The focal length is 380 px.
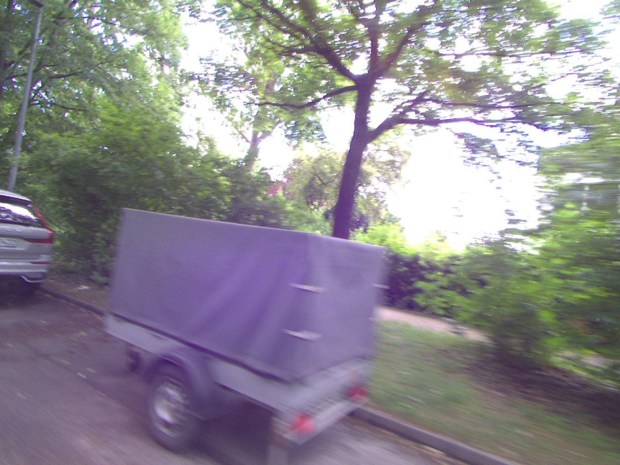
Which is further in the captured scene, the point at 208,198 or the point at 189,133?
the point at 189,133

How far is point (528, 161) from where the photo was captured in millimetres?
4387

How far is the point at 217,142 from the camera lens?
12433 mm

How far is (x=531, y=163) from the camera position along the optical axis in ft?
14.1

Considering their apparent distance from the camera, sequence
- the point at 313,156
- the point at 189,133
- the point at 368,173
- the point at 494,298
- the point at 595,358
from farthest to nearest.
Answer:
1. the point at 313,156
2. the point at 368,173
3. the point at 189,133
4. the point at 595,358
5. the point at 494,298

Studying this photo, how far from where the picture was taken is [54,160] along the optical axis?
7.53 m

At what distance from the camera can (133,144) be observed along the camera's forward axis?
25.3ft

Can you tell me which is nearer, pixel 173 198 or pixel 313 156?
pixel 173 198

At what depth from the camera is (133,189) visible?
765 centimetres

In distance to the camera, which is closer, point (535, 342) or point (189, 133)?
point (535, 342)

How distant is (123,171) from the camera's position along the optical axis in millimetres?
7155

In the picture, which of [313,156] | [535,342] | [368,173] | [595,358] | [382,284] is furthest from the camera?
[313,156]

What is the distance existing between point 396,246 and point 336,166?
6.30m

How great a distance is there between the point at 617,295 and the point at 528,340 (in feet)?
4.19

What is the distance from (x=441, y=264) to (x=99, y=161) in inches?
348

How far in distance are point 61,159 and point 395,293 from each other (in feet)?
28.1

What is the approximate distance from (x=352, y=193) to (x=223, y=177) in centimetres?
235

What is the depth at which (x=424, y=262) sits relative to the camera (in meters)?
10.5

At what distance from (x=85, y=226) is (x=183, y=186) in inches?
82.1

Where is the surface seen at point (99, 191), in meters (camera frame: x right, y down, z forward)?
(-3.91, -0.73, 7.40)

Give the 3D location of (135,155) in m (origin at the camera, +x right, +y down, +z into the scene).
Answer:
(-3.47, -1.48, 7.90)

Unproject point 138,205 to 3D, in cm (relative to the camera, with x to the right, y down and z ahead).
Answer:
(-360, -54, 832)

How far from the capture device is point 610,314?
151 inches
